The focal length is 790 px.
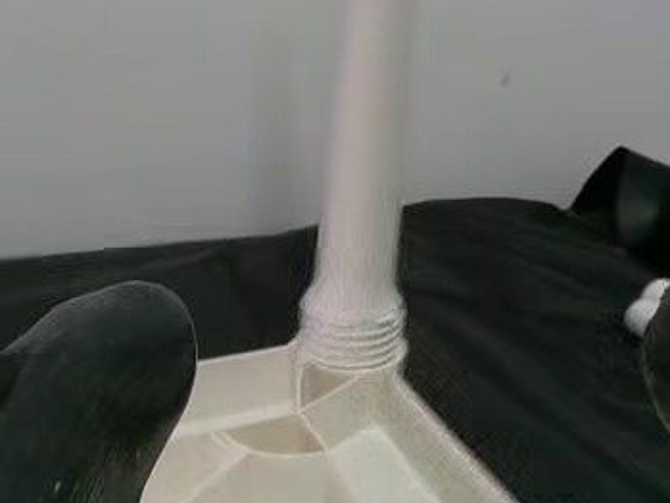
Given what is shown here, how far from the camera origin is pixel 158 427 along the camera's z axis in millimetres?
88

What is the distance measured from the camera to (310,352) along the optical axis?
34.6 cm

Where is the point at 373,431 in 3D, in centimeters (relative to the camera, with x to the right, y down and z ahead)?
(1.8, 8.1, 35.0)

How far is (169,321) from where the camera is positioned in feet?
0.31

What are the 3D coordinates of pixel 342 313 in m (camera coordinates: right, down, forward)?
(0.004, 0.028, 0.341)

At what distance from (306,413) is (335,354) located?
29 millimetres

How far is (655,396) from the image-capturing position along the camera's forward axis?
3.86 inches

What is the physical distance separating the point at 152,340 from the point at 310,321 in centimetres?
26.2

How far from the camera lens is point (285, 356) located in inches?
13.61

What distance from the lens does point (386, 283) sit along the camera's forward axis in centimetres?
34.8

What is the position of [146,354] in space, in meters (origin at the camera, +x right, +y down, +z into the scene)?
(-0.021, 0.011, 0.086)

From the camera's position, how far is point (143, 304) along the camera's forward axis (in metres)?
0.09

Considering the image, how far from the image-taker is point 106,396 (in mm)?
75

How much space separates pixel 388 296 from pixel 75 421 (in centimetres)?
28.3

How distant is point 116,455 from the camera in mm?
76
